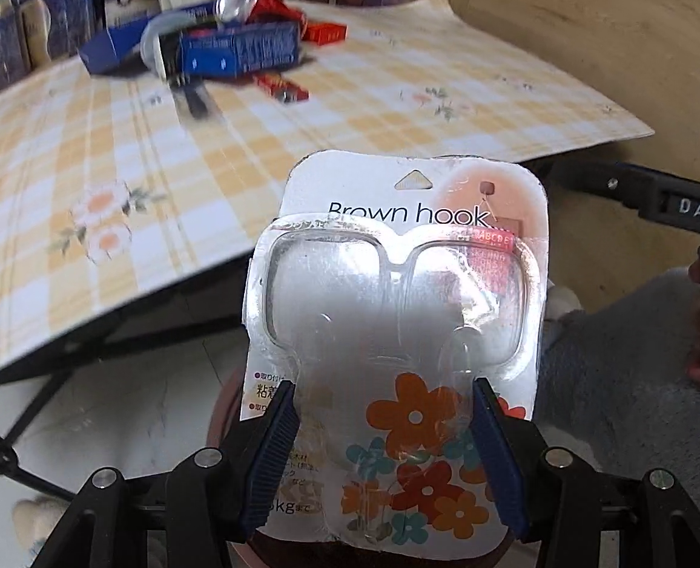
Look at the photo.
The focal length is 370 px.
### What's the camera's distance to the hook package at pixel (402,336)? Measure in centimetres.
12.0

